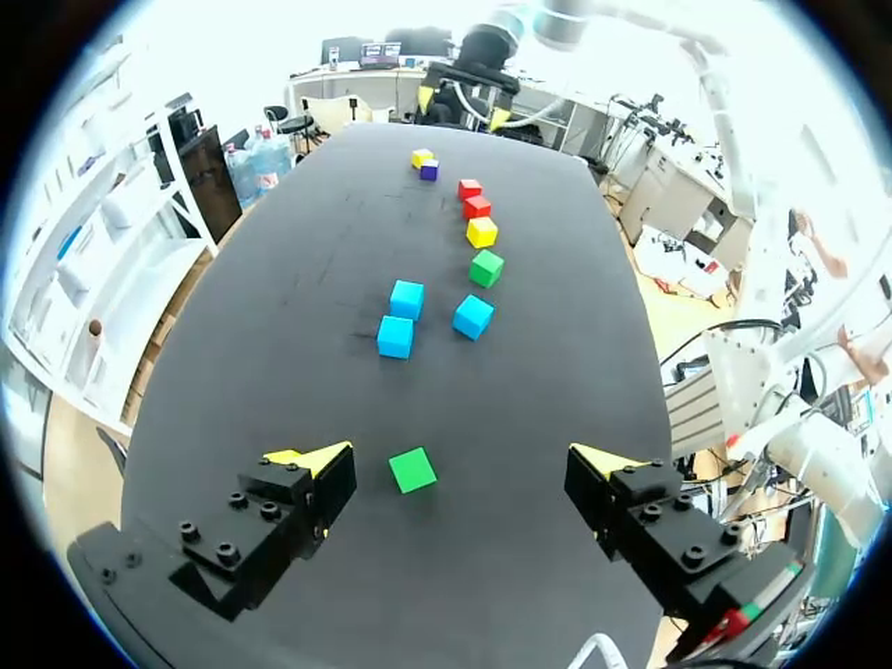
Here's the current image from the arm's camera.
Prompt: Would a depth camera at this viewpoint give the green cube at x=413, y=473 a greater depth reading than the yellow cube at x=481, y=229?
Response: no

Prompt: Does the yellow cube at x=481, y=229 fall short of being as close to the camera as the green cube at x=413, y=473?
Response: yes

